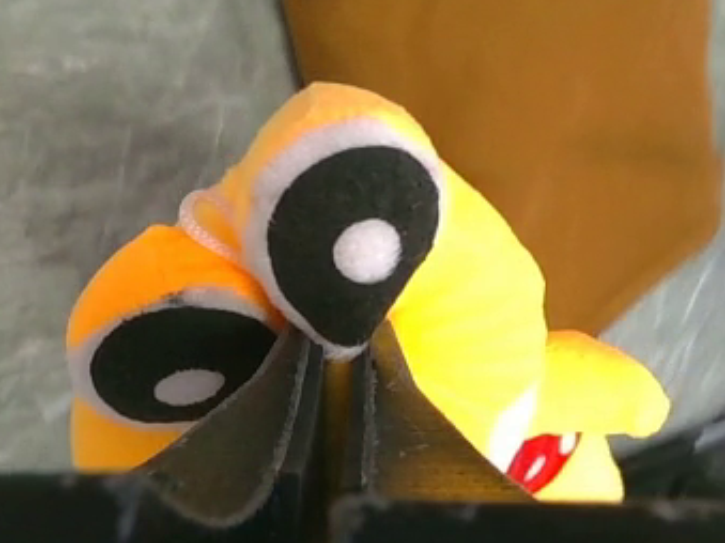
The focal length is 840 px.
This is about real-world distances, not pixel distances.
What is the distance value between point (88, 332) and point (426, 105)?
0.594ft

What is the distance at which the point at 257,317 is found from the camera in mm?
129

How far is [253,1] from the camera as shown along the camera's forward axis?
0.28 metres

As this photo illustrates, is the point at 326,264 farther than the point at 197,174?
No

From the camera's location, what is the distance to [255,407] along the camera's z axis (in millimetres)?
99

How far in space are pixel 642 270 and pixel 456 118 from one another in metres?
0.14

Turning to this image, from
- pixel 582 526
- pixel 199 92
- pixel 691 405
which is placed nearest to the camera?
pixel 582 526

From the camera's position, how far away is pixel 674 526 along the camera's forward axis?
0.108 ft

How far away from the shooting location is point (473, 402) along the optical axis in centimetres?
16.0

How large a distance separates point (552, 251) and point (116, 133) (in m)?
0.17

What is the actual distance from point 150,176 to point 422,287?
0.16 metres

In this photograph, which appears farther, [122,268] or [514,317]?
[514,317]

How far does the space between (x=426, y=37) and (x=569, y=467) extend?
141mm

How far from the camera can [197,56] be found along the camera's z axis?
10.90 inches

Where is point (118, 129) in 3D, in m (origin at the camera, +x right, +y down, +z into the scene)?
(-0.078, -0.046, 0.267)

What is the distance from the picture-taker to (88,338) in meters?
0.13

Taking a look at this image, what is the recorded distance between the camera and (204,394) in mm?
137

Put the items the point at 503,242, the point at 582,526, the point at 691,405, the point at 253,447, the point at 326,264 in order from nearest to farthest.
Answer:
1. the point at 582,526
2. the point at 253,447
3. the point at 326,264
4. the point at 503,242
5. the point at 691,405

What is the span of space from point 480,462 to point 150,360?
0.215 feet

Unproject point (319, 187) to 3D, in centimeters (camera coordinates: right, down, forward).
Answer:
(-0.6, -1.2, 11.6)

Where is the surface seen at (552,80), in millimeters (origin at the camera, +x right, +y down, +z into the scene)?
(69, -69, 298)

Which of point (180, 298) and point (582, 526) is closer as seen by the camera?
point (582, 526)

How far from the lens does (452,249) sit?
0.15 metres
